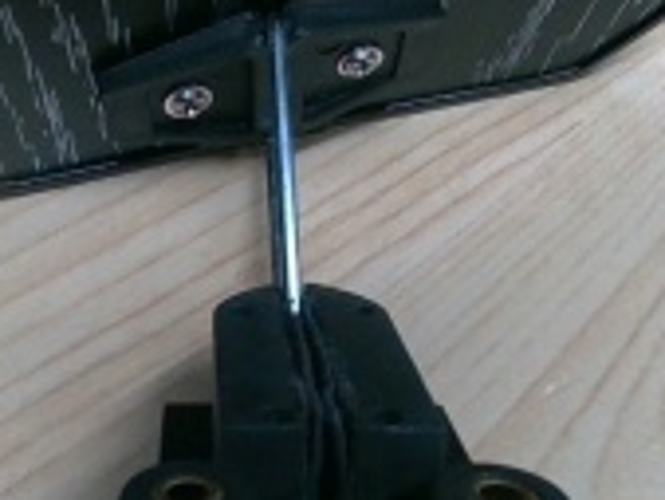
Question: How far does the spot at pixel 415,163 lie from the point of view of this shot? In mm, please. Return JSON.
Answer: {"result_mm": 138}

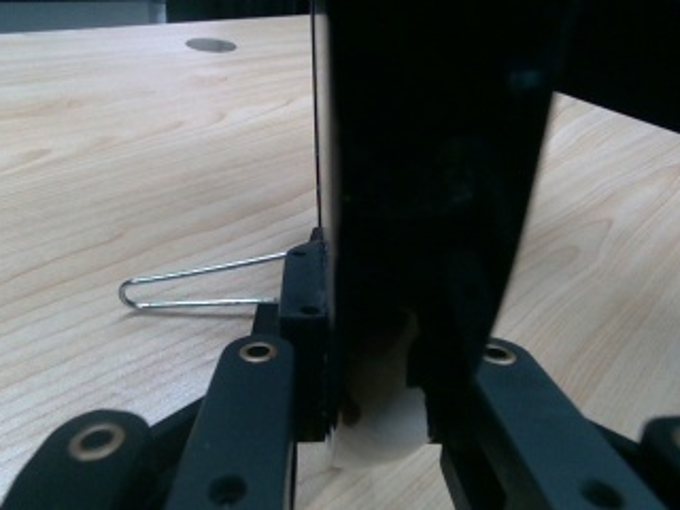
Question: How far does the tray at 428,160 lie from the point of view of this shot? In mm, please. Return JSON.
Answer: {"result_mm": 44}

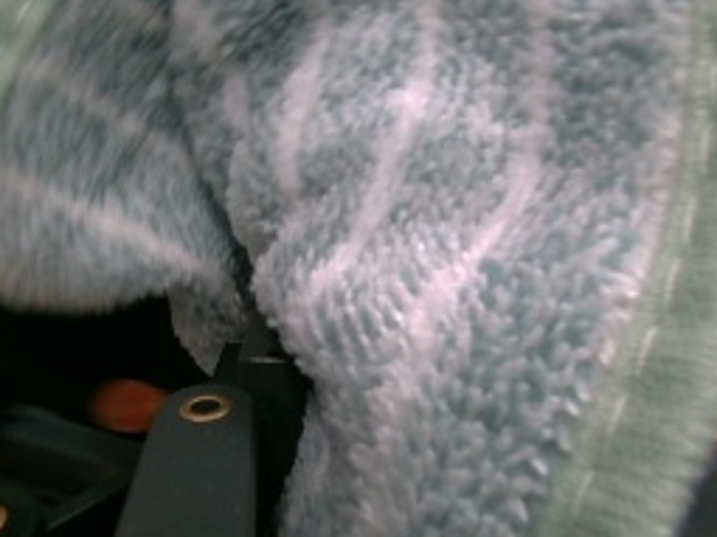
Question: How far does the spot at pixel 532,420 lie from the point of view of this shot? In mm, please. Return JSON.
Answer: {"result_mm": 57}

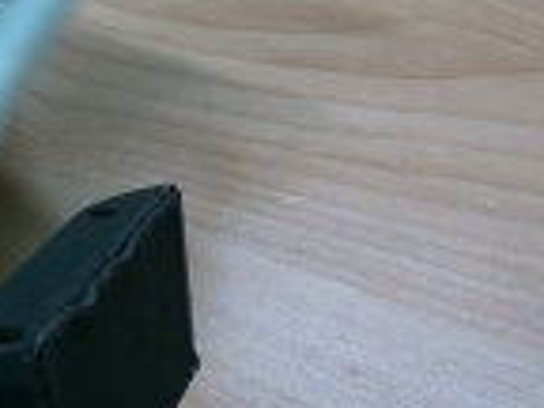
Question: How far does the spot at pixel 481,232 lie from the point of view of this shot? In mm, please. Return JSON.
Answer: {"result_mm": 173}

